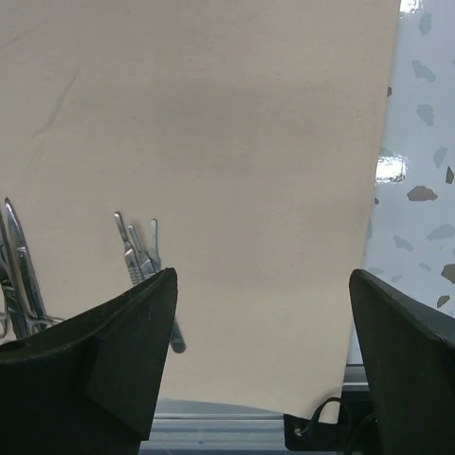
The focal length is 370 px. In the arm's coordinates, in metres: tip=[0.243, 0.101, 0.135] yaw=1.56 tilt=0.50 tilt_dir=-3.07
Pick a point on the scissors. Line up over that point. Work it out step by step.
Scissors: at (29, 319)
Going straight down, the gripper lands at: (273, 194)
Gap right in the picture ~ -0.208 m
Gap up in the picture ~ -0.112 m
Picture right, in the arm's axes = (cos(yaw), sin(yaw)) = (cos(1.56), sin(1.56)) = (0.011, 1.000)
Picture up, in the arm's axes = (-sin(yaw), cos(yaw)) = (-1.000, 0.011)
Move = gap right * picture right + gap up * picture up = -0.208 * (0.011, 1.000) + (-0.112) * (-1.000, 0.011) = (0.110, -0.209) m
Target = tip + move = (0.243, 0.101) + (0.110, -0.209) = (0.353, -0.108) m
Length of the move = sqrt(0.110**2 + (-0.209)**2) = 0.236 m
Already lined up (within 0.02 m)? 0.236 >= 0.02, so no
